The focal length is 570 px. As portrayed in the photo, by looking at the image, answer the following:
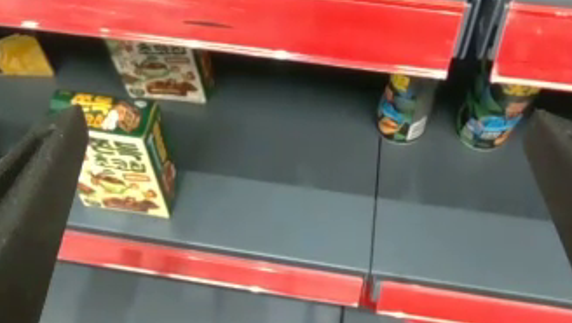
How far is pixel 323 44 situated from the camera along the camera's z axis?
10.48 inches

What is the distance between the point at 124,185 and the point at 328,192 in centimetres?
22.4

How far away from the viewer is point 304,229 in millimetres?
626

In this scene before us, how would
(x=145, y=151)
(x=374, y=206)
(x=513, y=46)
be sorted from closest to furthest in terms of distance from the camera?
(x=513, y=46) → (x=145, y=151) → (x=374, y=206)

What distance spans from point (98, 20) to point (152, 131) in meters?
0.265

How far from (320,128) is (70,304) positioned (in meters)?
0.573

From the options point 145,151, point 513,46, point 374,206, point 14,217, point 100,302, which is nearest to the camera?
point 14,217

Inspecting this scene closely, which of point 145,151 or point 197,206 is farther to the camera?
point 197,206

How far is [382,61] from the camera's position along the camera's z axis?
0.267 metres

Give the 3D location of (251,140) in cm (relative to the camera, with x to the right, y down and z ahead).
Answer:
(-4.3, -2.5, 68.4)

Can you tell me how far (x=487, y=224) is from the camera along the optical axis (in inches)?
24.70

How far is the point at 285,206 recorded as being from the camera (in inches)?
25.17

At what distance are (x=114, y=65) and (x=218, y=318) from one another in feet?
1.487

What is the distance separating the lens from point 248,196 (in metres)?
0.646

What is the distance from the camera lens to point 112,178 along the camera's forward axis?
1.910 ft

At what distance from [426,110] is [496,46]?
38.4 cm

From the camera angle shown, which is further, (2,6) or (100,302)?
(100,302)

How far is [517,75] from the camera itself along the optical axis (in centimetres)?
25.9

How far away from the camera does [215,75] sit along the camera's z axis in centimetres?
73.3

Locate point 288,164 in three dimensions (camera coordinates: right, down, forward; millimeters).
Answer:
(1, 4, 666)

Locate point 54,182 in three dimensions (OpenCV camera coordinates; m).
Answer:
(-0.042, 0.004, 0.101)

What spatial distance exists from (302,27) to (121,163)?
34.0 centimetres

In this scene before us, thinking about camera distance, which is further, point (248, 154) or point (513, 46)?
point (248, 154)
